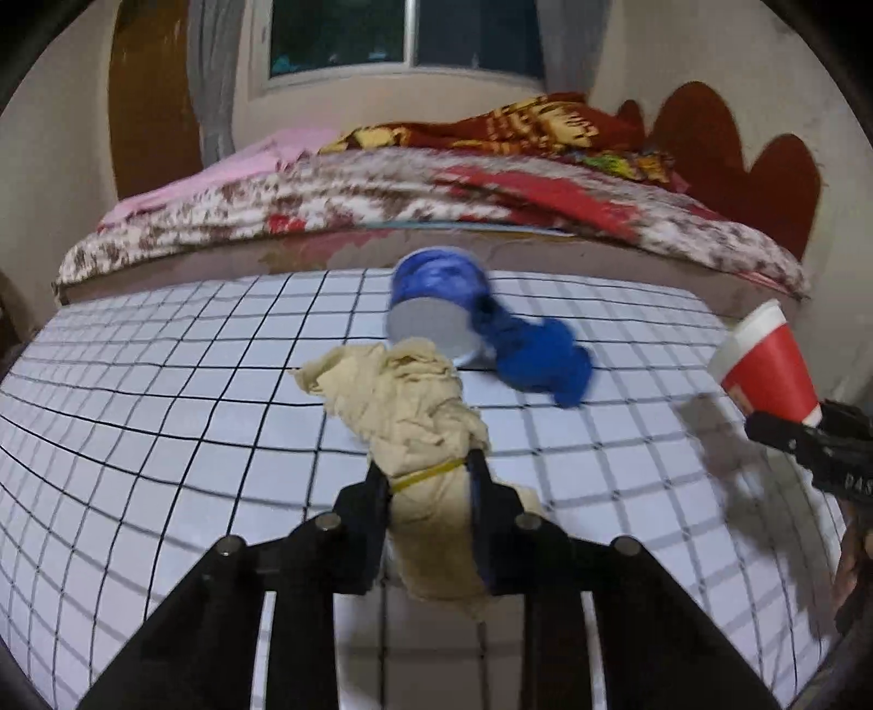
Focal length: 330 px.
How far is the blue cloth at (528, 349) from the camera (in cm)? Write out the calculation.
True span ≈ 4.8 cm
Opposite edges: (513, 388), (539, 323)
Span in the image = √((539 − 513)² + (388 − 323)²) = 70 px
Depth = focal length × true span ÷ span in the image = 330 × 4.8 ÷ 70 = 22.6 cm
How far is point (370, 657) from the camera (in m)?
0.11
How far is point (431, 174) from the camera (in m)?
0.39
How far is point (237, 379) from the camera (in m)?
0.24
